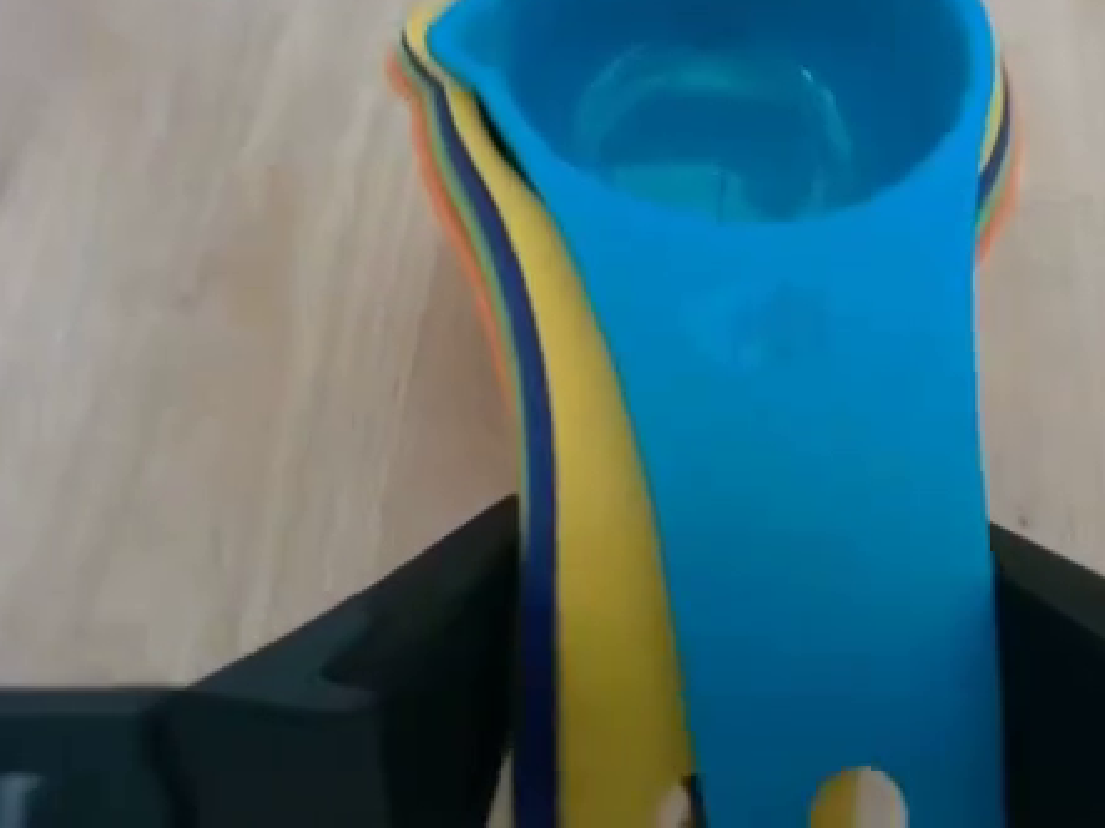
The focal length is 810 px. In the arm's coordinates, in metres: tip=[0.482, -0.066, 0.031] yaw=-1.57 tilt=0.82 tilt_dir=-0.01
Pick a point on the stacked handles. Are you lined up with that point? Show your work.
Stacked handles: pixel (831, 559)
Where the gripper would land, going straight down: (712, 524)
Offset right in the image ≈ 0.008 m
Offset up in the image ≈ -0.012 m
Image right, in the arm's axes = (cos(yaw), sin(yaw)) = (cos(-1.57), sin(-1.57)) = (0.001, -1.000)
Image up, in the arm's axes = (-sin(yaw), cos(yaw)) = (1.000, 0.001)
Move = offset right × image right + offset up × image up = 0.008 × (0.001, -1.000) + (-0.012) × (1.000, 0.001) = (-0.012, -0.008) m
Target = tip + move = (0.482, -0.066) + (-0.012, -0.008) = (0.470, -0.074) m
Distance to move = √((-0.012)² + (-0.008)²) = 0.014 m
Lined up (within 0.02 m)? 0.014 < 0.02, so yes
